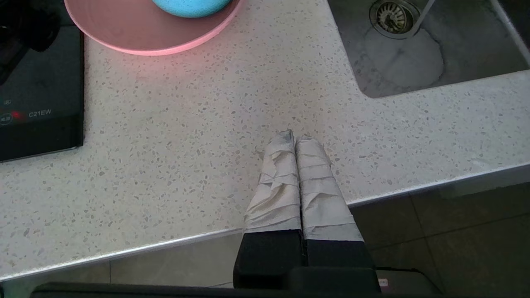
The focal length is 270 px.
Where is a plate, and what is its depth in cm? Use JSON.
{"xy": [136, 37], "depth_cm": 29.6}
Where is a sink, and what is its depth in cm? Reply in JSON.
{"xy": [476, 62], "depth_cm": 30.7}
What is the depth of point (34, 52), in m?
0.296
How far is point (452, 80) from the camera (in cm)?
29.7
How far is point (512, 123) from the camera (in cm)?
28.2
